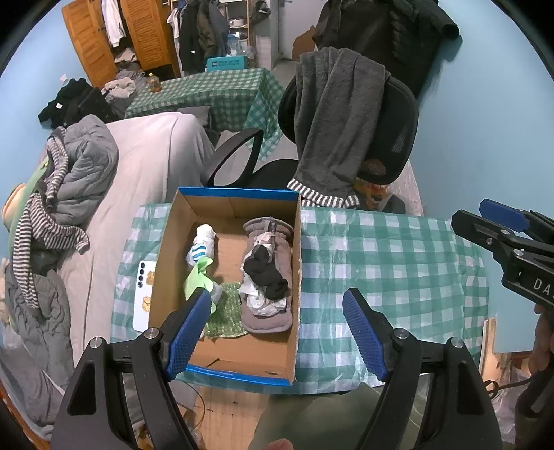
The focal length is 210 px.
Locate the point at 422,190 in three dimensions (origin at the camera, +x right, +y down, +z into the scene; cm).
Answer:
(68.7, -20.1, 81.2)

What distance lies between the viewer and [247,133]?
672 mm

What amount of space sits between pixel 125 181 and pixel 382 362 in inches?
43.88

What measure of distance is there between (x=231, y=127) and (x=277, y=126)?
1.179ft

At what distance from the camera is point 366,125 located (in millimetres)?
543

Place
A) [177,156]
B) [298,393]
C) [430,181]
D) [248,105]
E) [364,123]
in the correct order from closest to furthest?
[298,393]
[364,123]
[430,181]
[177,156]
[248,105]

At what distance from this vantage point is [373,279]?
40.8cm

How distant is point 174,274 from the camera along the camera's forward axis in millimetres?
364

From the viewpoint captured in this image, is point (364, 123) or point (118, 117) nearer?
point (364, 123)

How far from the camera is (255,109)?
1326 mm

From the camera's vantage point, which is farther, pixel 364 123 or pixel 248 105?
pixel 248 105

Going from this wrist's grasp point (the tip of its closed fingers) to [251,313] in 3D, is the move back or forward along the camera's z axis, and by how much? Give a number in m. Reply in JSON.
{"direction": "forward", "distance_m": 0.218}

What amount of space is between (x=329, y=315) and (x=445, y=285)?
0.320 m

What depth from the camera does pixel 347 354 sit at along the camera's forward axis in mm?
350

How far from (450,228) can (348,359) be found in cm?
44.9

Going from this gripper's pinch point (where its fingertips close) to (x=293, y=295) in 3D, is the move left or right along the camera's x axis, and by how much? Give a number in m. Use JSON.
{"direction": "right", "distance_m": 0.029}

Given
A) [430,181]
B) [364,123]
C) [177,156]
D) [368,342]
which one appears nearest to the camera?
[368,342]

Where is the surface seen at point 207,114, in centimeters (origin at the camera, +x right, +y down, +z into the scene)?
(-49.2, -85.4, 129.7)

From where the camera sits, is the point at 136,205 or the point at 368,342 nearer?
the point at 368,342

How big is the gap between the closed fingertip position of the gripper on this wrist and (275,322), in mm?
225

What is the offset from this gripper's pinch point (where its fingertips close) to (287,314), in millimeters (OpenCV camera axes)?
(19, 94, 189)

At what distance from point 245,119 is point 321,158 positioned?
40.33 inches

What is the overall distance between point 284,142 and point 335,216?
4.025 feet

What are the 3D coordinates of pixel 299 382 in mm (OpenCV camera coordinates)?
(45, 283, 330)

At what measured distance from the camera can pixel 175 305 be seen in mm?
362

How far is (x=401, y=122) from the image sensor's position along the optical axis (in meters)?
0.475

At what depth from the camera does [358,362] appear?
34.2cm
